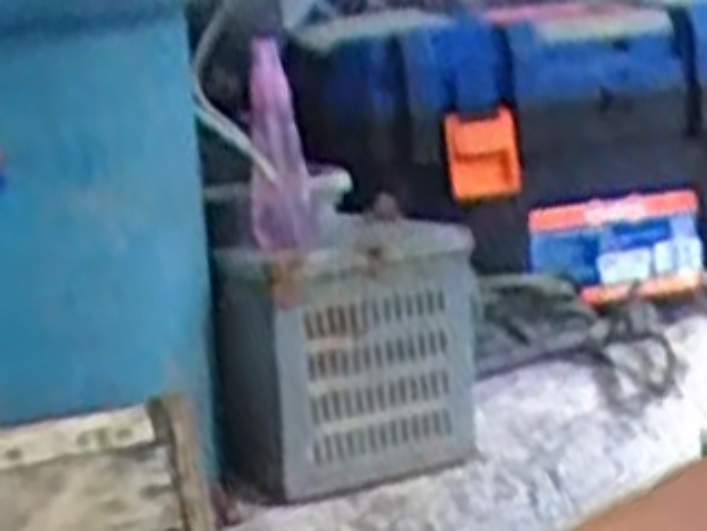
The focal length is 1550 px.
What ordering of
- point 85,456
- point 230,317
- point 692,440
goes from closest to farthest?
point 85,456 < point 230,317 < point 692,440

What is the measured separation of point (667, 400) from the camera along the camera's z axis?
114.1 cm

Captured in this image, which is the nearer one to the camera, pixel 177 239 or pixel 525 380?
pixel 177 239

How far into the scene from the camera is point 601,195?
49.41 inches

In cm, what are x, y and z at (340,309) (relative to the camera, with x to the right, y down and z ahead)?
(-0.8, 2.7, 96.1)

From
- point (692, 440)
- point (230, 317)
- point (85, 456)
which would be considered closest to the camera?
point (85, 456)

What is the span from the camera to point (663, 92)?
50.76 inches

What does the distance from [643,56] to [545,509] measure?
0.431 meters

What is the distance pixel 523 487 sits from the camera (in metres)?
1.033

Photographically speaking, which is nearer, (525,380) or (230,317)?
(230,317)

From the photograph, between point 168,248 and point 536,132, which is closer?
point 168,248

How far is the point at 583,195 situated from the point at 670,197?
8.4 cm

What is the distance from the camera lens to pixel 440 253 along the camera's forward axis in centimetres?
99.9

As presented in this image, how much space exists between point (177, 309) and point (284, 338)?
94 millimetres

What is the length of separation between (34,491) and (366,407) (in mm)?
264

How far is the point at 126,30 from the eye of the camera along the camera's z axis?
2.918 feet

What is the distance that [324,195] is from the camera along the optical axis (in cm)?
117.1

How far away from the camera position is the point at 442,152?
119.1 centimetres

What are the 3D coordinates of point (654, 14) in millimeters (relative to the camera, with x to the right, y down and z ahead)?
(257, -214, 1316)

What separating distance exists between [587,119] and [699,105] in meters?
0.093

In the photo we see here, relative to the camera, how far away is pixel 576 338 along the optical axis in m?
1.233

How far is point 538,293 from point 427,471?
274 millimetres

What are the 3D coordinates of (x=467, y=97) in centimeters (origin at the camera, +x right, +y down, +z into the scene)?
(8.8, -13.0, 119.8)
